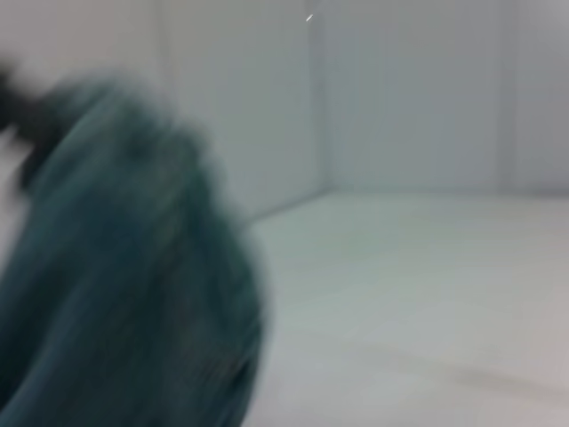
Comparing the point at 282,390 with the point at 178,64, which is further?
the point at 178,64

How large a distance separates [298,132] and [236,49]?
0.645 ft

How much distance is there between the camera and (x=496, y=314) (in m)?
0.461

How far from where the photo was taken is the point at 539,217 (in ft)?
2.384

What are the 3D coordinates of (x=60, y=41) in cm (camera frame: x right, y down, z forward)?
(-27.2, -20.6, 64.6)

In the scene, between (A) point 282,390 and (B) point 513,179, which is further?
(B) point 513,179

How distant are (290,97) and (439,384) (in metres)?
0.665

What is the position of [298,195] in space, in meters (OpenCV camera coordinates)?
(0.015, -0.037, 1.000)

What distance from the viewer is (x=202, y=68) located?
800 mm

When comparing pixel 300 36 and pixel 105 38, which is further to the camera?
pixel 300 36

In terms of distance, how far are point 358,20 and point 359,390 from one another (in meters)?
0.731

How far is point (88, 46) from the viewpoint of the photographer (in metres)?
0.672

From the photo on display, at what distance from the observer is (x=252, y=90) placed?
878 mm

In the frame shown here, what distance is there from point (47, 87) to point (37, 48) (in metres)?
0.045

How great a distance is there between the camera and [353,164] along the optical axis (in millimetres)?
1046

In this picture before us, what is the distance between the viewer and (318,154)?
3.364 ft

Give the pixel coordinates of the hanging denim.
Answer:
(124, 267)

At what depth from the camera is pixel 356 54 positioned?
0.966 m
